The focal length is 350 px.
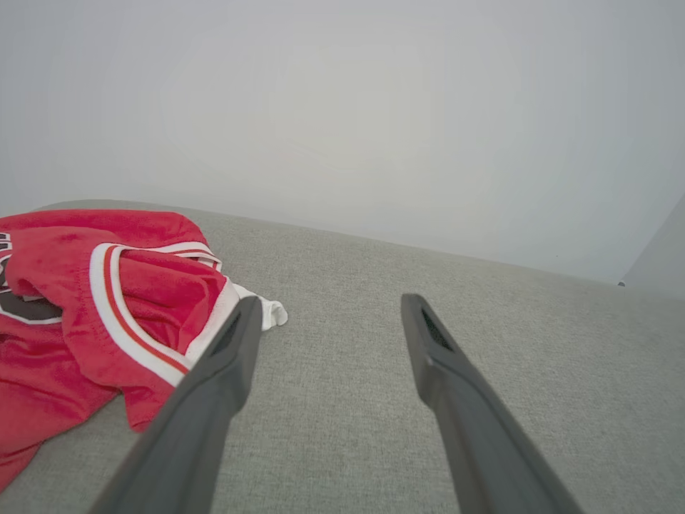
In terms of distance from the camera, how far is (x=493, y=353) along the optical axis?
29.3 cm

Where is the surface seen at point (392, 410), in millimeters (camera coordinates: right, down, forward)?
(33, 103, 237)

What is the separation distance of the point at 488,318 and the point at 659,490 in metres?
0.160

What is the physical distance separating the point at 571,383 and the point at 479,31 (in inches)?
17.03

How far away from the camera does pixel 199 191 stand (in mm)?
588

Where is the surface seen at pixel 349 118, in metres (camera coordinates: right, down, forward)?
(0.010, -0.208, 0.518)

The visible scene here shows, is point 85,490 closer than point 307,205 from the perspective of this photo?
Yes

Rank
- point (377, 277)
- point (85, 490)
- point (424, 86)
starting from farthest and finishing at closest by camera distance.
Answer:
point (424, 86) → point (377, 277) → point (85, 490)

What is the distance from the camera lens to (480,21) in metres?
0.440

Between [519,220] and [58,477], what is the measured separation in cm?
66.3

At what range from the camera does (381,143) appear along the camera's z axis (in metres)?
0.539

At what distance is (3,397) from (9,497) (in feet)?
0.165

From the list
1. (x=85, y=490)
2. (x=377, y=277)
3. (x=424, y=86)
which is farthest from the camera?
(x=424, y=86)

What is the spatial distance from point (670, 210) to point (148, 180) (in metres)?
0.924

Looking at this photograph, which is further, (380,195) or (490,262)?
(380,195)

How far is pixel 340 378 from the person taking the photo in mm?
250

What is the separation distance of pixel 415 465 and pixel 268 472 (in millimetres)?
87

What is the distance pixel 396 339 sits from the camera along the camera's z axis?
0.947 feet

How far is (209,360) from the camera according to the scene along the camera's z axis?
0.258ft

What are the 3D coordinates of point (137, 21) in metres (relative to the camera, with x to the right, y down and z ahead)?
(-0.277, -0.318, 0.446)

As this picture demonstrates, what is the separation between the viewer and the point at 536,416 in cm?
25.1

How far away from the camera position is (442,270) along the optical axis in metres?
0.385

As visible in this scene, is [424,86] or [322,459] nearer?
[322,459]
